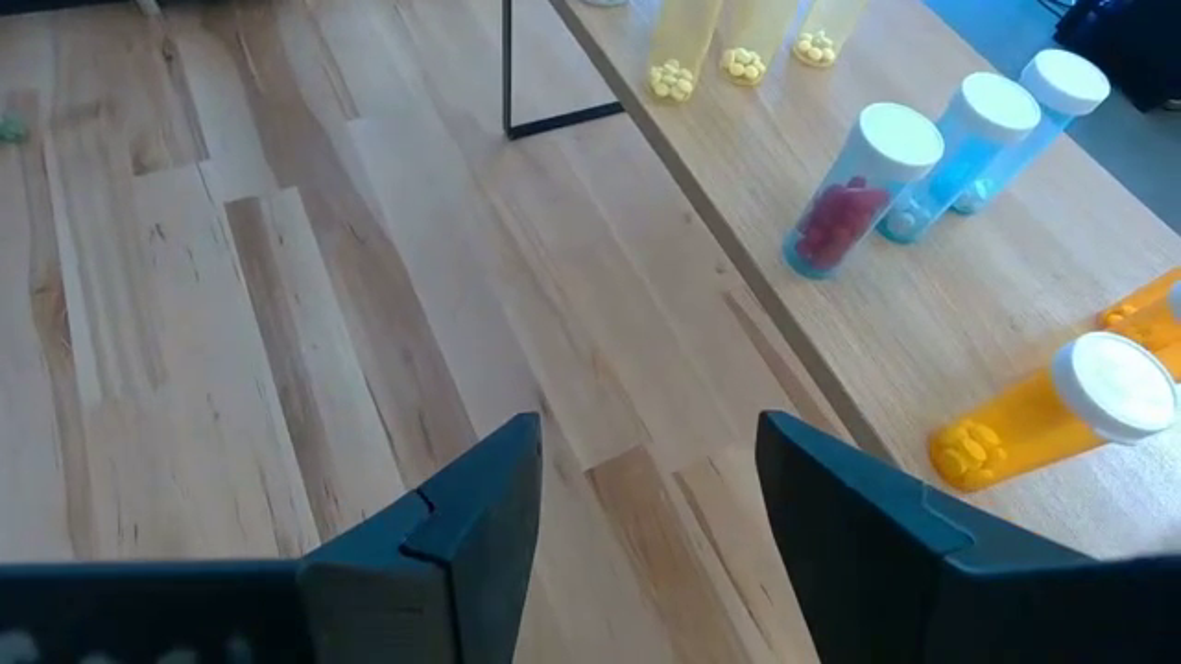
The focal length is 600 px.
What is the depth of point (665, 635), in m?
0.290
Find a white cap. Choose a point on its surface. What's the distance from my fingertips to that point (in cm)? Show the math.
Where the fingertips would meet: pixel (661, 433), depth ~ 10.9 cm
White cap: pixel (1063, 82), depth ~ 20.0 cm
Forward = object depth - fingertip depth = 20.0 - 10.9 = 9.1 cm
Right of the fingertips ~ 14.5 cm
Down from the fingertips ~ -10.3 cm
Straight-line distance = sqrt(forward**2 + right**2 + down**2) = sqrt(9.1**2 + 14.5**2 + (-10.3)**2) = 20.0 cm
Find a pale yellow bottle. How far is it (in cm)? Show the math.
Pixel: (667, 71)
Edge pixels: (652, 38), (704, 55)
Span in pixels = sqrt((704 - 652)**2 + (55 - 38)**2) = 55 px
Real span ~ 2.3 cm
Depth = focal length * real span / span in pixels = 600 * 2.3 / 55 = 25.1 cm
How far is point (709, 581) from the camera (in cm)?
30.5
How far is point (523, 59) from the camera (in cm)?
47.8
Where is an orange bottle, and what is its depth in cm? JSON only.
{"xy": [1097, 399], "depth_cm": 13.8}
